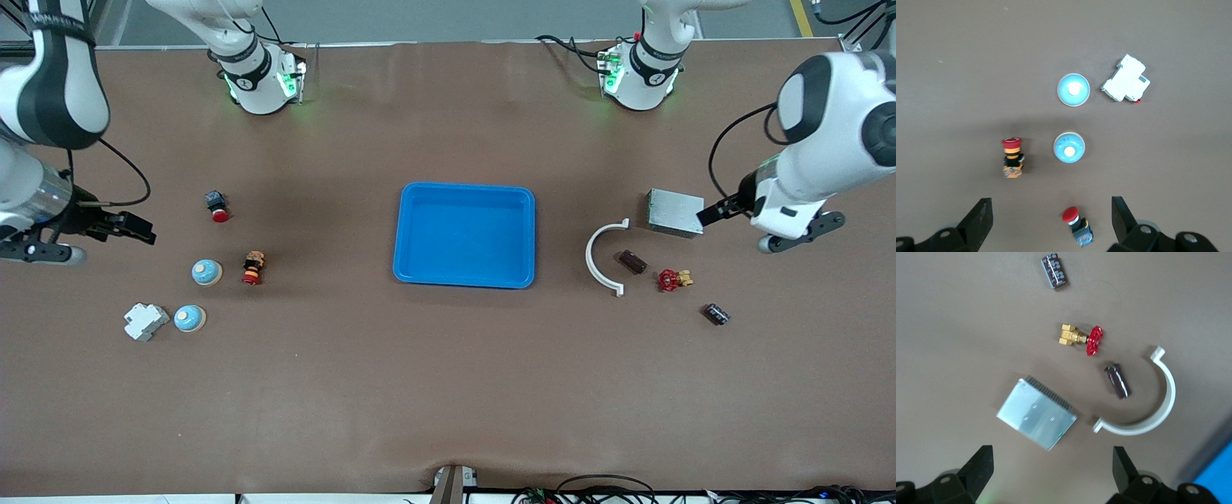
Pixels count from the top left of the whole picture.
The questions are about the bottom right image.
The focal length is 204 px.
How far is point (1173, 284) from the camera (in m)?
0.332
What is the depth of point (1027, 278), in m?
0.357
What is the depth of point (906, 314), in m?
0.403
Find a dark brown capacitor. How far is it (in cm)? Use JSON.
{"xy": [1117, 381], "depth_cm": 37.1}
